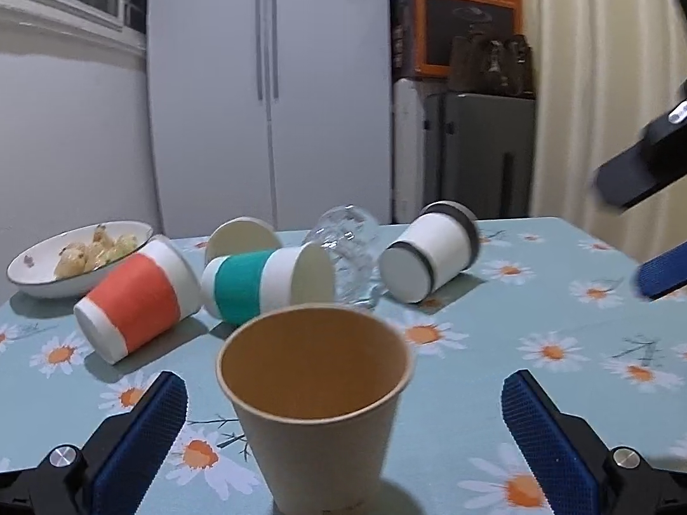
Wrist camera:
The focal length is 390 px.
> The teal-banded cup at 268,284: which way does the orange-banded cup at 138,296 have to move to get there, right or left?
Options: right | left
right
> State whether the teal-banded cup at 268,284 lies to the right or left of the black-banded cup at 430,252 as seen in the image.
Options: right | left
left
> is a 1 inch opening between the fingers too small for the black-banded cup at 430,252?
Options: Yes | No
Yes
